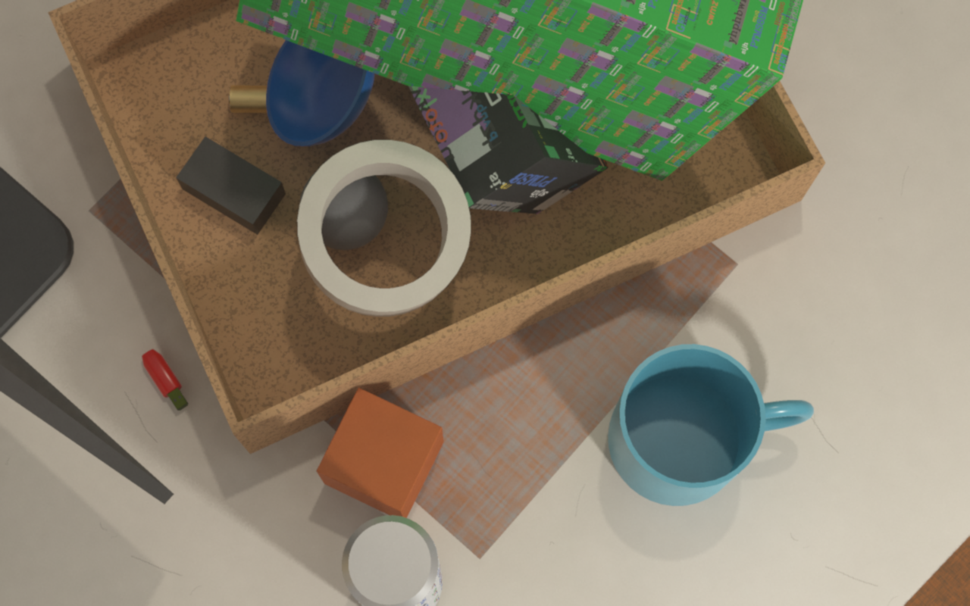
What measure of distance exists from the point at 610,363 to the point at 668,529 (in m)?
0.113

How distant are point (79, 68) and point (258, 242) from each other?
0.158m

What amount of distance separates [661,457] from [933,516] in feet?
0.577

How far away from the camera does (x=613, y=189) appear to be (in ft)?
3.471

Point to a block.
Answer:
(231, 185)

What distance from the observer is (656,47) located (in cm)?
84.1

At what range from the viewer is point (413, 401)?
1023 mm

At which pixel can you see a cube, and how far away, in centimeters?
(380, 454), 95.7 centimeters

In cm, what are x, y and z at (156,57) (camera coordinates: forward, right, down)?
(107.9, -22.3, -16.7)

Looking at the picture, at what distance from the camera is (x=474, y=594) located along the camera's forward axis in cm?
99.3

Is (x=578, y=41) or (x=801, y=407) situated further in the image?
(x=801, y=407)

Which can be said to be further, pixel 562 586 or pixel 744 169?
pixel 744 169

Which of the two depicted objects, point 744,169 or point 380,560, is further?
point 744,169

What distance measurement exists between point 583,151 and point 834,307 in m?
0.198

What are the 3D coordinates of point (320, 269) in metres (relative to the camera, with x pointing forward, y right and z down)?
(0.944, -0.098, -0.020)

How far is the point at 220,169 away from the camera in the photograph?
1.034 m

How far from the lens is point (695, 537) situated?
3.292 feet

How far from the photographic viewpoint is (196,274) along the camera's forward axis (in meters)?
1.041

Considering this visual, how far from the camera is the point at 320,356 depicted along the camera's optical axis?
102.8 centimetres
